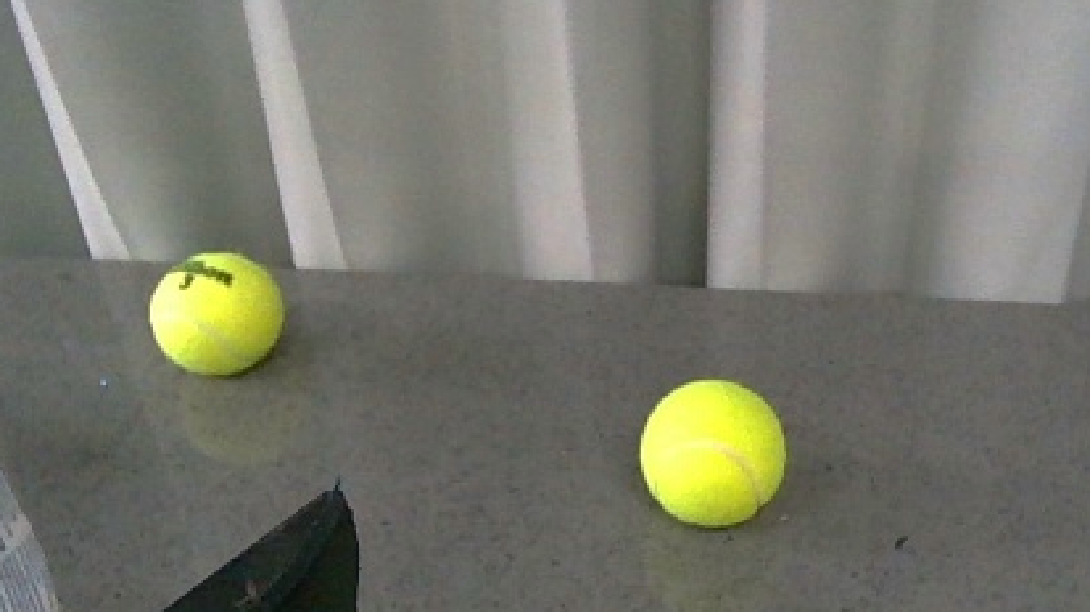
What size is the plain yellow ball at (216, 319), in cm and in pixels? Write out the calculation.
Actual span ≈ 6.7 cm
Edges: (216, 254), (216, 375)
Span in pixels = 375 - 254 = 121 px
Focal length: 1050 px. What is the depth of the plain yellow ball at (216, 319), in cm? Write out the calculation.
Distance = focal length * actual span / span in pixels = 1050 * 6.7 / 121 = 58.1 cm
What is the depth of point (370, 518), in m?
0.501
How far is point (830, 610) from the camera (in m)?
0.454
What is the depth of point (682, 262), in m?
0.718
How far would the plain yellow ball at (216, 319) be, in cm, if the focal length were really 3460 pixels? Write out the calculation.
Distance = focal length * actual span / span in pixels = 3460 * 6.7 / 121 = 191.6 cm
